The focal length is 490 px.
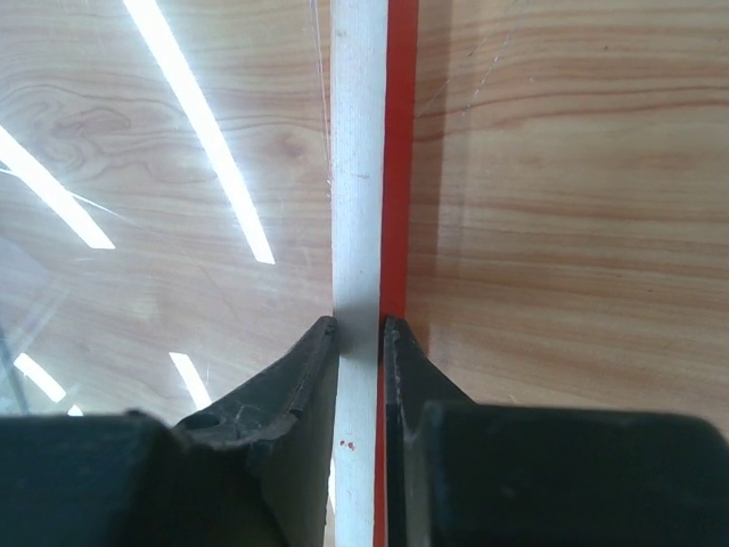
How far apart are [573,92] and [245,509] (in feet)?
0.374

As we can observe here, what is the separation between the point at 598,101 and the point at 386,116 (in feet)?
0.170

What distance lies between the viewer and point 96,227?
22.8 cm

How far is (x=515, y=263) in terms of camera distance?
137 millimetres

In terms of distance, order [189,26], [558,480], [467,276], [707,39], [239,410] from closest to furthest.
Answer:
[558,480], [239,410], [707,39], [467,276], [189,26]

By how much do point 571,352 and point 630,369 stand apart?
1.5cm

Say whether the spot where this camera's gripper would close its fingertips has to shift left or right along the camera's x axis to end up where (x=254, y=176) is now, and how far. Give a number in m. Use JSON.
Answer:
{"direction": "left", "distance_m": 0.036}

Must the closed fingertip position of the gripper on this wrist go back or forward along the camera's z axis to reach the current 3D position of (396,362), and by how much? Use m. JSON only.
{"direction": "back", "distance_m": 0.046}

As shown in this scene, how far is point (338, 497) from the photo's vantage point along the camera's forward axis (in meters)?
0.167

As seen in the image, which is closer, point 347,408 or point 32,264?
point 347,408

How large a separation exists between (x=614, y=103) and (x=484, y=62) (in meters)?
0.034

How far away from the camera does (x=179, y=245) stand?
0.667 feet

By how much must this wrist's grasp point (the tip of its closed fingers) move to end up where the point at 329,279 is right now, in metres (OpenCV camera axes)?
(-0.009, -0.015, 0.022)

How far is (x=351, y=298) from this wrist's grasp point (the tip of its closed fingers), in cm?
1.3

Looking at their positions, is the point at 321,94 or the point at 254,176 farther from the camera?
the point at 254,176

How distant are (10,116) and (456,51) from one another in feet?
0.728

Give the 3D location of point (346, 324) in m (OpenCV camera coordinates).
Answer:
(-0.005, 0.015, 0.144)

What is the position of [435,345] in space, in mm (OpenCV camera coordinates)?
(23, 23, 158)

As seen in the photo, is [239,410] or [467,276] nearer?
[239,410]

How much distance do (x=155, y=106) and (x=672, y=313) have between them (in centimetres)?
18.6

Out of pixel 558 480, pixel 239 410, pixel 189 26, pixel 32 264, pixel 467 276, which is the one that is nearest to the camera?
pixel 558 480

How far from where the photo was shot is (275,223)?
175 mm

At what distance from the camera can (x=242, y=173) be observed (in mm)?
176

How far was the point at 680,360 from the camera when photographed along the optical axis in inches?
4.85

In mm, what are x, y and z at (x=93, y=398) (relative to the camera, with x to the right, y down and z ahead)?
(-151, 70, 275)

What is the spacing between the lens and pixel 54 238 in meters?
0.247

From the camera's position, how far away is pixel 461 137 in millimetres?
134
